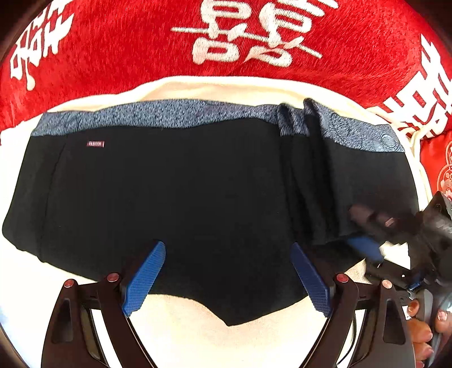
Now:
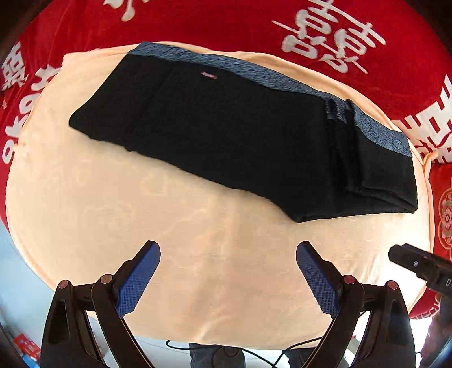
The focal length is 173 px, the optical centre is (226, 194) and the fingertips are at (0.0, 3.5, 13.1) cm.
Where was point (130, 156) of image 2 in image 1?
[45, 267]
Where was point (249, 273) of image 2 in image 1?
out of view
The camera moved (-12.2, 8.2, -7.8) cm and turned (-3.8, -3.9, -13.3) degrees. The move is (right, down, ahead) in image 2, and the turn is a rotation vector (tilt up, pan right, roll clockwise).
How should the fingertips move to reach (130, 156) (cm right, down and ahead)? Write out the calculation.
Same point in image 1: (45, 267)
Lens distortion: too large to triangulate
Depth ~ 21.2 cm
Right of the camera ~ -13.5 cm
Down from the camera ~ -5.3 cm
Offset = (right, down, depth) - fingertips = (-13.5, -5.3, 21.2) - (0.0, 3.5, 13.1) = (-13.5, -8.8, 8.1) cm
Between the fingers? no
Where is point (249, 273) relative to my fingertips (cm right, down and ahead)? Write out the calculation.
Same point in image 1: out of view, so can't triangulate
Depth ~ 19.3 cm
Right of the camera ~ 2.8 cm
Down from the camera ~ 9.5 cm
Offset = (right, down, depth) - fingertips = (2.8, 9.5, 19.3) - (0.0, 3.5, 13.1) = (2.8, 6.0, 6.2) cm
Between the fingers? no
